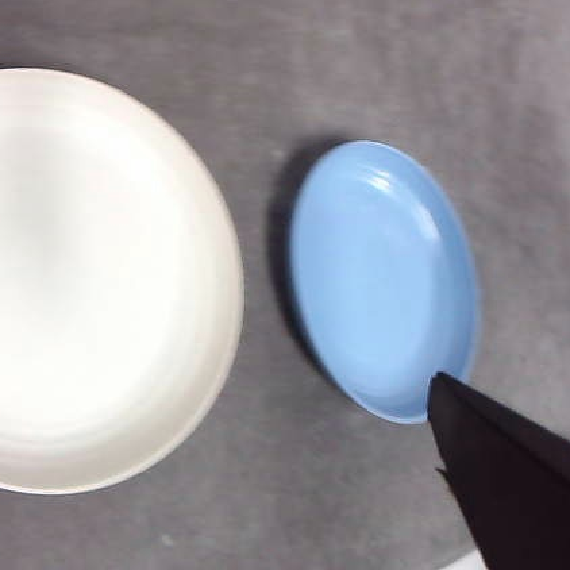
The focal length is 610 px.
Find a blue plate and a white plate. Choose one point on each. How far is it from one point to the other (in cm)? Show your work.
Blue plate: at (381, 280), depth ≈ 45.3 cm
White plate: at (38, 277), depth ≈ 31.2 cm
Offset across the image ≈ 21.5 cm
Depth offset = 45.3 − 31.2 = 14.1 cm
Distance = √(offset across the image² + depth offset²) = √(21.5² + 14.1²) = 25.7 cm
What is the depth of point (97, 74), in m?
0.359
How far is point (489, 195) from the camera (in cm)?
58.7
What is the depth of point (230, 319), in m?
0.372
